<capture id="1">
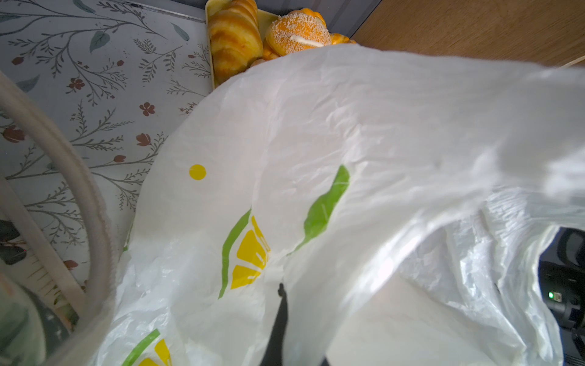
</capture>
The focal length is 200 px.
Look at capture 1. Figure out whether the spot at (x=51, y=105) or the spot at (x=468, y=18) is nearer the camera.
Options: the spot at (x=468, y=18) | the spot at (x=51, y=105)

the spot at (x=51, y=105)

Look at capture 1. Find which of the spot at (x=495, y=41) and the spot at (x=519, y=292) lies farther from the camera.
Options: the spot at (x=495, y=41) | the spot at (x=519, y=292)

the spot at (x=495, y=41)

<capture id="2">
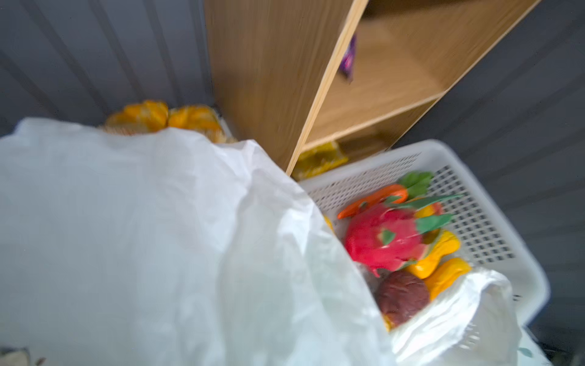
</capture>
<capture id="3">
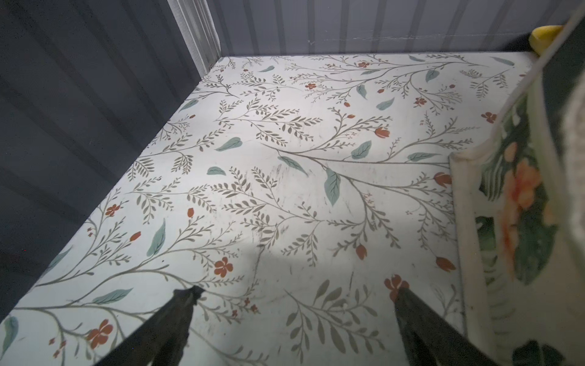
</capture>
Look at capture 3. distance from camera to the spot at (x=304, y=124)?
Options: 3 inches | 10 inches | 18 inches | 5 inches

10 inches

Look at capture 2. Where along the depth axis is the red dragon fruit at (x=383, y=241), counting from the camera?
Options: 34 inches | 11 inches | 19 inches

11 inches

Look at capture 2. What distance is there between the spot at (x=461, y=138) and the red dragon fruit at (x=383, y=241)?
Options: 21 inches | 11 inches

11 inches

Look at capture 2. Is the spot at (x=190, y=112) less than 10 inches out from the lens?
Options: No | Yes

No

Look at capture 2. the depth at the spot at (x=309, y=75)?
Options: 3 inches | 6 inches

6 inches

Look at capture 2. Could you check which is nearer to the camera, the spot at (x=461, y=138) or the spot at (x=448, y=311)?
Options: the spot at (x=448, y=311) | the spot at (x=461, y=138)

the spot at (x=448, y=311)

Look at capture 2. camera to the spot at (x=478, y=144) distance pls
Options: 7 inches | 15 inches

15 inches

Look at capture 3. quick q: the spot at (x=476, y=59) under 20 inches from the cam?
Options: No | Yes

Yes

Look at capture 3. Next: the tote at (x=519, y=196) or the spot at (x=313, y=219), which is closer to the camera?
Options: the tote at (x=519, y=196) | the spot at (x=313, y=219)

the tote at (x=519, y=196)

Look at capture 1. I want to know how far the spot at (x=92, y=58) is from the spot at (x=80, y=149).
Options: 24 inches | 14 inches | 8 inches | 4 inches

4 inches

